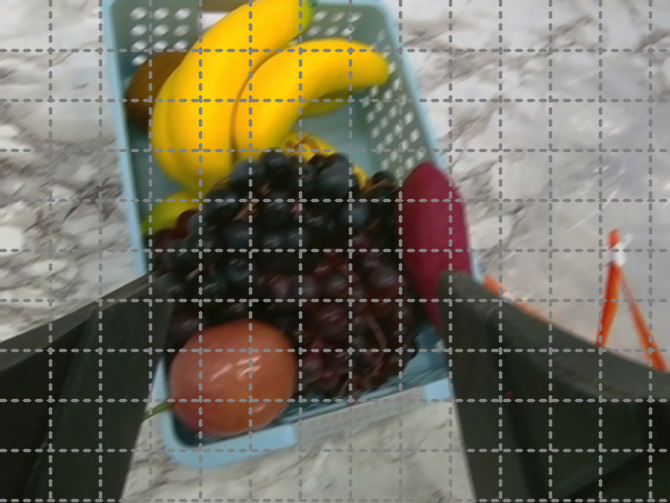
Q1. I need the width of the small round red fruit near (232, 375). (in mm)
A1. To grasp the small round red fruit near (232, 375), the gripper must open about 64 mm.

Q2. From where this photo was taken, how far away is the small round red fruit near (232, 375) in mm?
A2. From the look of it, the small round red fruit near (232, 375) is 248 mm from the camera.

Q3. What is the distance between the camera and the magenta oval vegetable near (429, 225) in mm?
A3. Looking through the camera, the magenta oval vegetable near (429, 225) is about 316 mm away.

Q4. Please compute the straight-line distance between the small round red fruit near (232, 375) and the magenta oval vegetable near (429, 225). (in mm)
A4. A straight line from the small round red fruit near (232, 375) to the magenta oval vegetable near (429, 225) would be 145 mm long.

